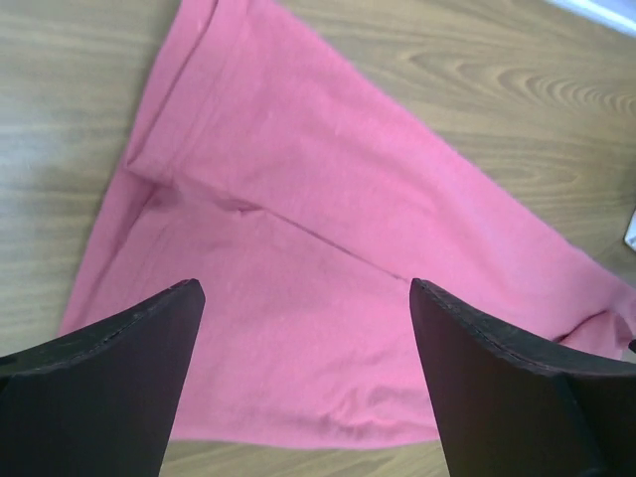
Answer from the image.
the cloth at <328, 199> less than 22 centimetres from the end effector fingertips
Answer in JSON.
Answer: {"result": true}
